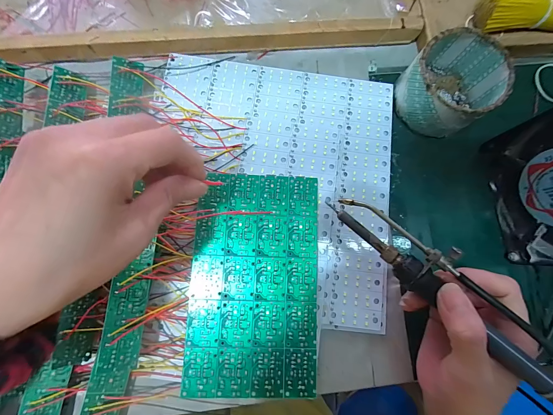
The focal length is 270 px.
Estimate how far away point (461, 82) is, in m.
0.222
